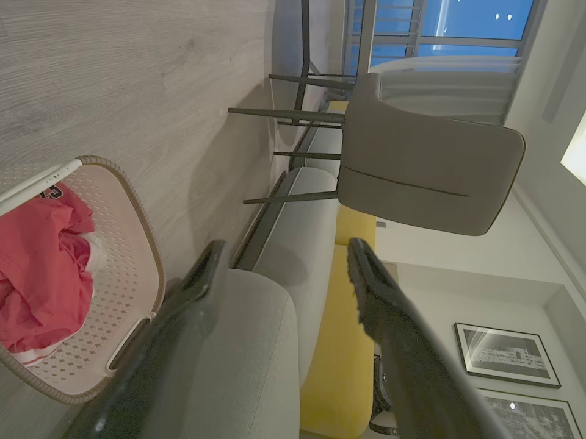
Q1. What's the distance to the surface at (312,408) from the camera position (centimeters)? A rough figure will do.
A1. 139 centimeters.

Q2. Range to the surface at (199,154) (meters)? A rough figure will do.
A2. 0.87 meters.

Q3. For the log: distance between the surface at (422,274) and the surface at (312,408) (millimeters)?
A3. 1606 millimeters.

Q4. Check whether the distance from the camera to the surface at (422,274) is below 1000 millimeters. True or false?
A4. False.

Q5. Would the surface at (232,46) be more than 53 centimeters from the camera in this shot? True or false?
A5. True.

